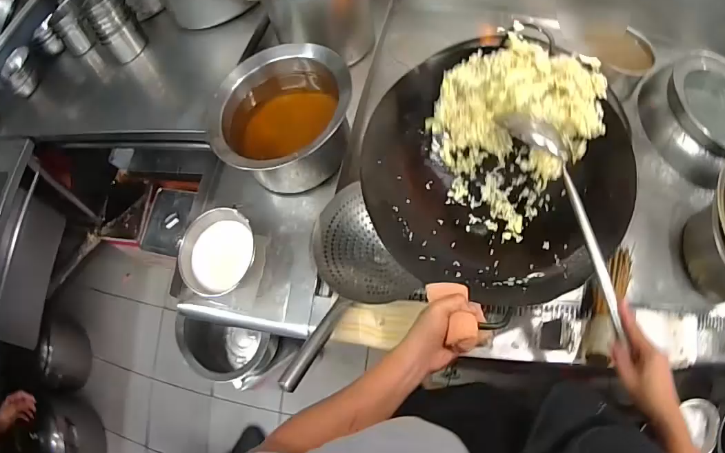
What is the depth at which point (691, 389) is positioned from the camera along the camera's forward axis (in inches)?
29.75

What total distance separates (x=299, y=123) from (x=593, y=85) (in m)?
0.58

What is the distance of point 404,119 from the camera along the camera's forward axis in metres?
0.70

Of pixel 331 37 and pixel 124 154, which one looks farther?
pixel 124 154

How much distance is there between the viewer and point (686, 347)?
1.879ft

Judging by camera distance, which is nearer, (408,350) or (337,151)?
(408,350)

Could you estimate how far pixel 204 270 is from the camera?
0.78 m

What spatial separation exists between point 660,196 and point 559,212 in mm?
360

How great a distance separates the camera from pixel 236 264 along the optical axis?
75.4cm

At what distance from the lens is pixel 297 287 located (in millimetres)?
793

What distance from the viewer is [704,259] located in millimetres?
661

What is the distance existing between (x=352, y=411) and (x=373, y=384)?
44 millimetres

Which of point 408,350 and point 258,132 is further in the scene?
point 258,132

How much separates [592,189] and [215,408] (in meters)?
1.55

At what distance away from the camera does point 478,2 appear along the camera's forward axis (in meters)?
1.15

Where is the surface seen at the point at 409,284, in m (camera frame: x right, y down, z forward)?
(0.089, 0.113, 0.820)

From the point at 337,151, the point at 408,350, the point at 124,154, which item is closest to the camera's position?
the point at 408,350

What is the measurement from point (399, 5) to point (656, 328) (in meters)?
1.07

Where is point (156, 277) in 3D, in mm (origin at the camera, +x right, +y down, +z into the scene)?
(-916, 211, 1698)

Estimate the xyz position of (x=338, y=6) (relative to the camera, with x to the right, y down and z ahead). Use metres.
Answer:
(-0.075, -0.474, 0.843)

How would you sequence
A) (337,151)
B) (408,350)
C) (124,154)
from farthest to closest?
(124,154) → (337,151) → (408,350)

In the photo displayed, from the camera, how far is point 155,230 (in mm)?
1390

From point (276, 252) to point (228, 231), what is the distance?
108 mm
